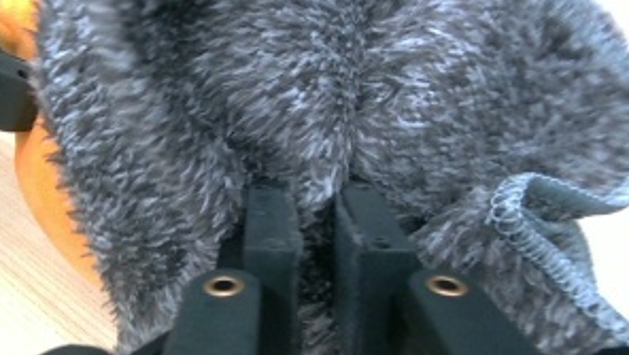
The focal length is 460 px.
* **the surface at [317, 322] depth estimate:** 93 millimeters
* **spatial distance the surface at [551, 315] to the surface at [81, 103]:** 103 millimeters
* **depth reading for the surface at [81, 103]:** 88 millimeters
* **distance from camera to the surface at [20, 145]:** 138 millimeters
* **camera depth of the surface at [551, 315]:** 96 millimeters
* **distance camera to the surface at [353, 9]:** 108 millimeters
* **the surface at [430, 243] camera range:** 98 millimeters
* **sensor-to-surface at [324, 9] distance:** 100 millimeters
